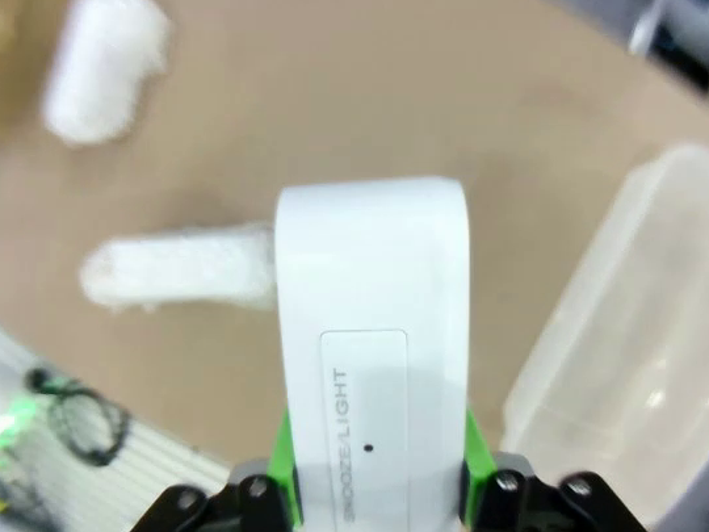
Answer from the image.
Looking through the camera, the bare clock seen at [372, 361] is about 10.7 cm away.
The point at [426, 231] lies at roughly 10.3 cm from the camera.
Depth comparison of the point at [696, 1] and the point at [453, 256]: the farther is the point at [696, 1].
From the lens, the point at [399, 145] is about 43.3 cm away.
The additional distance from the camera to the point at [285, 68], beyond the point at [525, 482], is 33.2 cm.
